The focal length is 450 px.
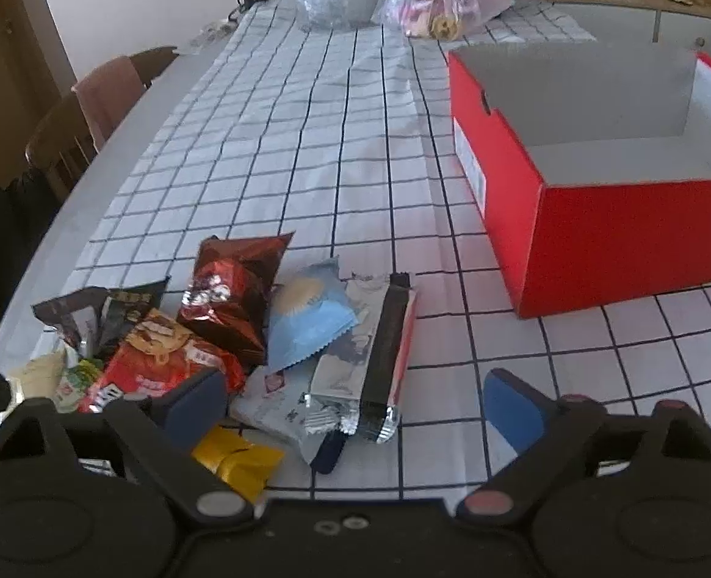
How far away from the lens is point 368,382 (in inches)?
9.12

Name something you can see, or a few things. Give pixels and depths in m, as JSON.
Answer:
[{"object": "light blue packet", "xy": [306, 317], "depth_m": 0.265}, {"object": "yellow packet", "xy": [238, 461], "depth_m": 0.221}, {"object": "empty red box", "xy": [642, 229], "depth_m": 0.223}, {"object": "brown-red bag", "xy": [235, 292], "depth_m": 0.278}, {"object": "silver-and-black wrapper", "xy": [367, 370], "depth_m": 0.237}]

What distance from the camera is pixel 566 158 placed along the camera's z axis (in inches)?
15.45

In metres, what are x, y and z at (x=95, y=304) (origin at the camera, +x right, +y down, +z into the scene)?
(-0.196, 0.014, 0.304)

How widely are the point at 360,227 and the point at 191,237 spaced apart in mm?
156

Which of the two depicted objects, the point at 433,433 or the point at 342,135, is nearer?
the point at 433,433

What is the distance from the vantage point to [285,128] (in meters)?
0.501

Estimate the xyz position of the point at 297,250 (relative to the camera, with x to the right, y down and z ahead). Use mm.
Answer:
(-46, -30, 359)

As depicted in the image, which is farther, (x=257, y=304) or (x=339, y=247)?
(x=339, y=247)

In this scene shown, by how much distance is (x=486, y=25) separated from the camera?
671 mm

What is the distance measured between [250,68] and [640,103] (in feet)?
1.913

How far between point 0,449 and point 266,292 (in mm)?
240

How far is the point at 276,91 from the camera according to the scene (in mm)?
581

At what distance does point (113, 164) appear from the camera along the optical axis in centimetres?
52.9

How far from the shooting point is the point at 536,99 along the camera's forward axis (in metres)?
0.375

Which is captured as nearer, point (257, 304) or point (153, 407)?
point (153, 407)

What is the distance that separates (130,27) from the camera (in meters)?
1.011

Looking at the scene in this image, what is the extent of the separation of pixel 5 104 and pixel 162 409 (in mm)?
2681
